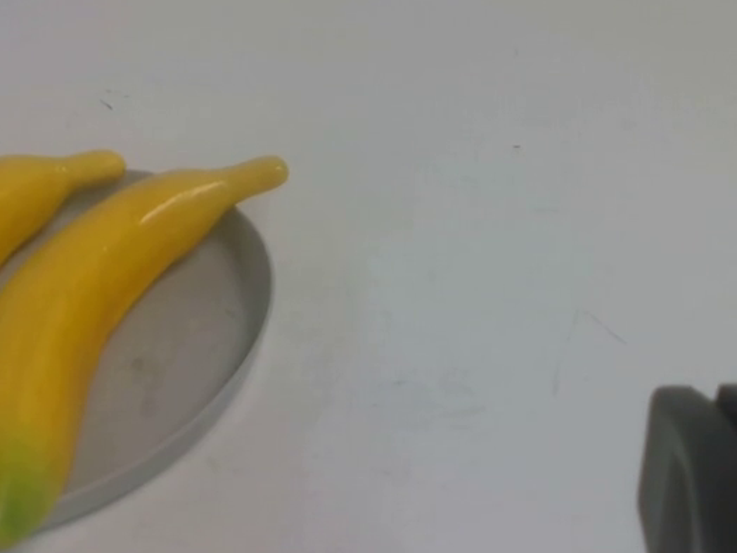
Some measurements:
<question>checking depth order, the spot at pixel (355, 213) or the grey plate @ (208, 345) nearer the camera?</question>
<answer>The grey plate @ (208, 345)</answer>
